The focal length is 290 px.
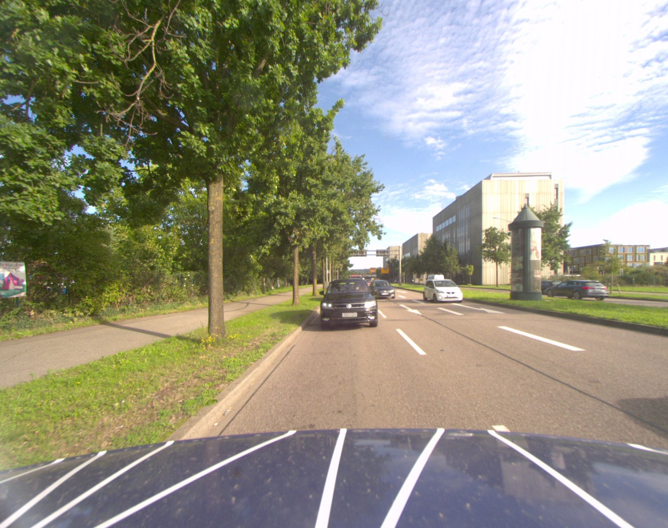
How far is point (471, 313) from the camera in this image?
12.8m

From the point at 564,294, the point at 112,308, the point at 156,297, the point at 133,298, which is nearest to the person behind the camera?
the point at 112,308

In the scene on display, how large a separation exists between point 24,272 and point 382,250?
46.4 metres

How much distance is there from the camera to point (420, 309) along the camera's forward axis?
15.3 m

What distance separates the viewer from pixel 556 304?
43.1 feet

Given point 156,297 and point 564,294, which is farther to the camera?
point 564,294

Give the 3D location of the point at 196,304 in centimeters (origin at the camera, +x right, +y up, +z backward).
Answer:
(-719, -216, -1528)

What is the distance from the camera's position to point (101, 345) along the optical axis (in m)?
6.87

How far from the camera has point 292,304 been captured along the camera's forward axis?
18387 mm

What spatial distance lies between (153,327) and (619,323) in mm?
14167

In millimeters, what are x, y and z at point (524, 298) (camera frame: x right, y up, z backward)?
(10336, -1892, -15107)

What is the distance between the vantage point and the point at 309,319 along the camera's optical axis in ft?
38.2

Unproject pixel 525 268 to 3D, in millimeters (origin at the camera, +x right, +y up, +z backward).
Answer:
(10382, -249, -15146)

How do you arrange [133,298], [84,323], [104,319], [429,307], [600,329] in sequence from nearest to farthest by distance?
[600,329]
[84,323]
[104,319]
[133,298]
[429,307]

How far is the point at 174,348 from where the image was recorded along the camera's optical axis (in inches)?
260

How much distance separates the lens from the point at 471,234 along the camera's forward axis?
7045 cm

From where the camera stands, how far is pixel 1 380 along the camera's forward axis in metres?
4.59

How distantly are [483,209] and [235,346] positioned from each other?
6903 centimetres

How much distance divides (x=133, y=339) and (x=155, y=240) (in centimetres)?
1055

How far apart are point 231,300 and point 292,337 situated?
42.4 feet

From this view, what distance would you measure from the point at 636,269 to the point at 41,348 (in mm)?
76209

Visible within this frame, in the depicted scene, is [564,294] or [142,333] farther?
[564,294]
